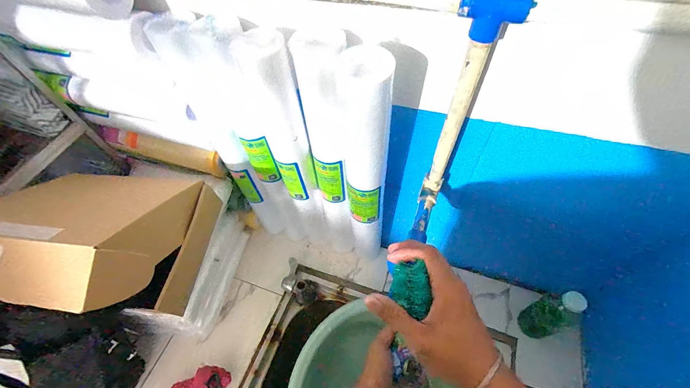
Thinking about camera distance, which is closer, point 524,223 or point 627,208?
point 627,208

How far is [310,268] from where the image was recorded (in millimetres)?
708

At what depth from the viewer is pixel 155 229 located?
416 millimetres

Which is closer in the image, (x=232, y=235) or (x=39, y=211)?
(x=39, y=211)

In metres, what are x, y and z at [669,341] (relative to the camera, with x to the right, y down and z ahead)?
(0.420, 0.190, 0.390)

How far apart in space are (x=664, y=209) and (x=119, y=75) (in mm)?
823

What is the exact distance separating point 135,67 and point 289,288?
487 millimetres

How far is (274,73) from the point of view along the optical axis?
0.344 m

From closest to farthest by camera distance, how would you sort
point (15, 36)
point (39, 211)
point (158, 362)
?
point (15, 36) < point (39, 211) < point (158, 362)

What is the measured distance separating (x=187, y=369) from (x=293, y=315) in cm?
22.6

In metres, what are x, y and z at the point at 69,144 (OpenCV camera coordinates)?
(-0.528, -0.094, 0.578)

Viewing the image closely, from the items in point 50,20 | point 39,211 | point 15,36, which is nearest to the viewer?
point 50,20

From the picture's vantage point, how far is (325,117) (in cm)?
38.3

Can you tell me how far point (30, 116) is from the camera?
21.25 inches

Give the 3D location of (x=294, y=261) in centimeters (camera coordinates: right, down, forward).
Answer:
(-11.6, 15.5, 69.0)

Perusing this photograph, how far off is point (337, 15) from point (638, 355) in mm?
602

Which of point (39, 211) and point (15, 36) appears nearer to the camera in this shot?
point (15, 36)

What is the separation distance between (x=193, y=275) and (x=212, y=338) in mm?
231

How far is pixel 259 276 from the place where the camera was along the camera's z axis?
711mm

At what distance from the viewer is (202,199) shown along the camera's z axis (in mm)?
501

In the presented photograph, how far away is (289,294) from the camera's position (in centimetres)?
68.8

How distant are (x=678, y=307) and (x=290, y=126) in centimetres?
55.3

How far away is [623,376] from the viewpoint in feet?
1.445
